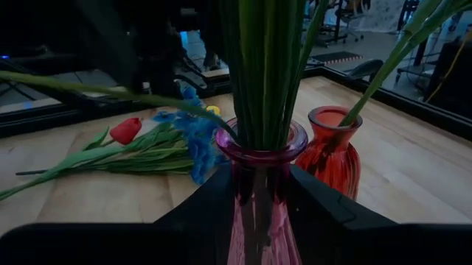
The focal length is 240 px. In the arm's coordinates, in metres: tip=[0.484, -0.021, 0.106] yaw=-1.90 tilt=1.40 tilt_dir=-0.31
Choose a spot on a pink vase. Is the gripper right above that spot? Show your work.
Pink vase: pixel (259, 193)
Where the gripper would land: below the image
Error right in the image: about -0.002 m
Error up in the image: about -0.019 m, ignoring height (the point only appears above the landing spot because of the viewpoint)
Image right, in the arm's axes = (cos(yaw), sin(yaw)) = (cos(-1.90), sin(-1.90)) = (-0.323, -0.946)
Image up, in the arm's axes = (-sin(yaw), cos(yaw)) = (0.946, -0.323)
Move = error right * image right + error up * image up = -0.002 * (-0.323, -0.946) + (-0.019) * (0.946, -0.323) = (-0.017, 0.008) m
New position = tip + move = (0.484, -0.021) + (-0.017, 0.008) = (0.467, -0.013) m
Length of the move = sqrt((-0.017)^2 + 0.008^2) = 0.019 m
Lined up (within 0.02 m)? 0.019 < 0.02, so yes
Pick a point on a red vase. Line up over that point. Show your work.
Red vase: pixel (332, 150)
Where the gripper would land: below the image
Error right in the image: about 0.053 m
Error up in the image: about 0.057 m
Image right, in the arm's axes = (cos(yaw), sin(yaw)) = (cos(-1.90), sin(-1.90)) = (-0.323, -0.946)
Image up, in the arm's axes = (-sin(yaw), cos(yaw)) = (0.946, -0.323)
Move = error right * image right + error up * image up = 0.053 * (-0.323, -0.946) + 0.057 * (0.946, -0.323) = (0.037, -0.069) m
New position = tip + move = (0.484, -0.021) + (0.037, -0.069) = (0.521, -0.090) m
Length of the move = sqrt(0.037^2 + (-0.069)^2) = 0.078 m
Lined up to begin with (within 0.02 m)? 0.078 >= 0.02, so no
